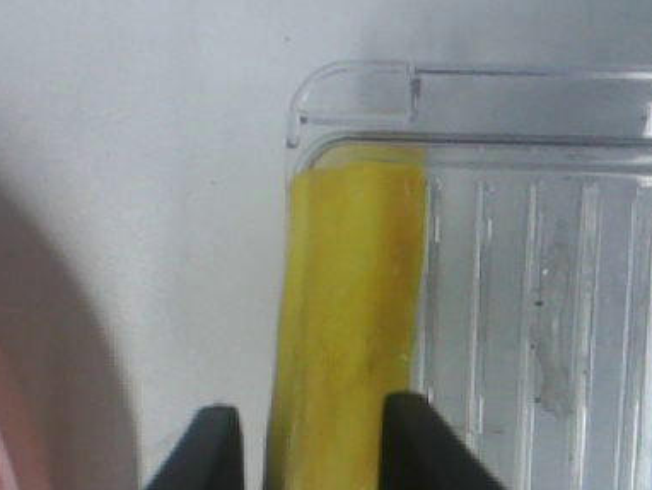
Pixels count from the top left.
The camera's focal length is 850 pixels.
point (79, 166) range from camera:
0.19 m
distance from camera to point (350, 116):
0.19 m
lens-to-point (79, 69) distance:
0.19 m
point (215, 239) distance from lens:
0.19 m
point (528, 226) distance from lens:
0.19 m
